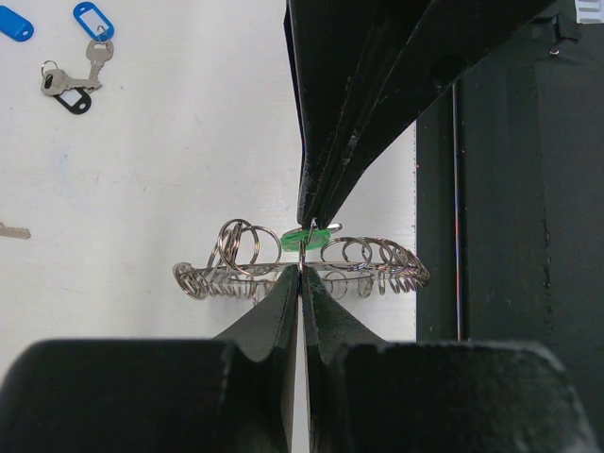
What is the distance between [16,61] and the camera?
1.100 feet

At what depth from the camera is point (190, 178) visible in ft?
1.01

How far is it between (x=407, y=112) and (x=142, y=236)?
26.2cm

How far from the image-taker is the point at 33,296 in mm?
296

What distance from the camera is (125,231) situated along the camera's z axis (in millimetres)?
302

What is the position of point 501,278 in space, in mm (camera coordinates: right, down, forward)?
(151, 36, 281)

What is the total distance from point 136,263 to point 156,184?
0.07 metres

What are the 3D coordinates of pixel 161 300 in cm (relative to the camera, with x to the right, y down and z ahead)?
(-11.2, 5.4, 29.1)

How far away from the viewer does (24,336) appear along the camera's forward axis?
0.954ft

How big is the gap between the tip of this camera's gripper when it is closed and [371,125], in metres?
0.07

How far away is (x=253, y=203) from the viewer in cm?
30.2

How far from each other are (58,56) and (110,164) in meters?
0.12

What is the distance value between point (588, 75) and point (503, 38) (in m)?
0.32

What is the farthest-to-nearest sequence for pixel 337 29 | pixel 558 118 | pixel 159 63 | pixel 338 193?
pixel 159 63
pixel 558 118
pixel 338 193
pixel 337 29

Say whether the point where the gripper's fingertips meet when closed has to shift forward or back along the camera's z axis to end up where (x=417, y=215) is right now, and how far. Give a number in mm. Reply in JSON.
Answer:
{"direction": "forward", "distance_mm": 148}

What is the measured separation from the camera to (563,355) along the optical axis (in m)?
0.27

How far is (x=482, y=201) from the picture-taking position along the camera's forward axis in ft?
0.96

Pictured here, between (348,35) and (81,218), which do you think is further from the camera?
(81,218)

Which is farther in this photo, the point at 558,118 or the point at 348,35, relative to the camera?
the point at 558,118

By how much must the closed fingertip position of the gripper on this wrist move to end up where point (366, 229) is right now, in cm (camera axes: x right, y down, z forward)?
(5.1, -1.9, 14.5)

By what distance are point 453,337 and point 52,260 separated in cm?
32.6

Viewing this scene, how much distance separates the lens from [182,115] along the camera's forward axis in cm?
31.9

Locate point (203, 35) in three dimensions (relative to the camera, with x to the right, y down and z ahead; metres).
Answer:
(-0.091, -0.178, 0.332)

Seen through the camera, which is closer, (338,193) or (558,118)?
(338,193)

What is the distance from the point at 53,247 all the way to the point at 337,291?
23.6 centimetres

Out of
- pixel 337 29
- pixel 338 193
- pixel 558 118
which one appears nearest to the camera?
pixel 337 29

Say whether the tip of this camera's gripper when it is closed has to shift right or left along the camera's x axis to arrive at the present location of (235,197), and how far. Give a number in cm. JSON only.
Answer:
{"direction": "left", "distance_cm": 5.4}
